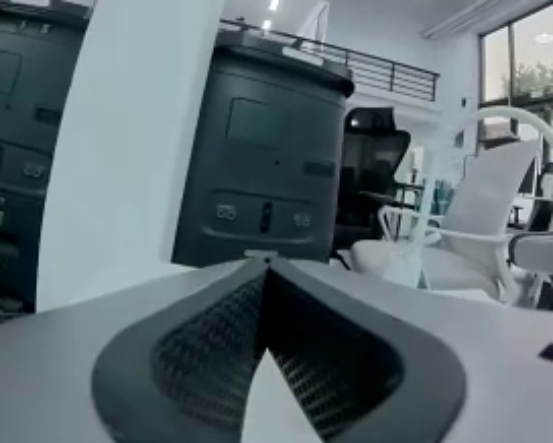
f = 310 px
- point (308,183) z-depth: 92.0 cm
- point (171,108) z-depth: 46.1 cm
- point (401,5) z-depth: 540.9 cm
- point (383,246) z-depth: 121.6 cm
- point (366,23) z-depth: 548.6 cm
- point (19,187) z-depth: 72.0 cm
